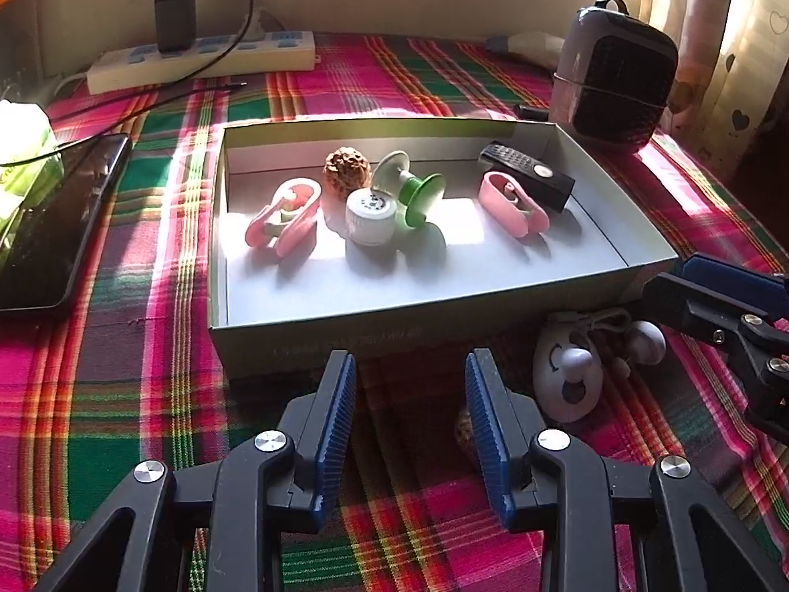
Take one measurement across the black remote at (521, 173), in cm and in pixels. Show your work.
Real size ≈ 6.5 cm
Opposite edges: (481, 152), (568, 198)
Apparent size = √((568 − 481)² + (198 − 152)²) = 98 px
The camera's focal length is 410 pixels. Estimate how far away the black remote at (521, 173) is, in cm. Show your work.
Depth = focal length × real size ÷ apparent size = 410 × 6.5 ÷ 98 = 27.2 cm
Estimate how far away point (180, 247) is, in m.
0.199
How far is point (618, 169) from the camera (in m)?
0.342
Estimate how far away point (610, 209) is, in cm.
25.3
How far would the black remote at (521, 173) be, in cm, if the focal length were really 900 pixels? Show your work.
Depth = focal length × real size ÷ apparent size = 900 × 6.5 ÷ 98 = 59.7 cm
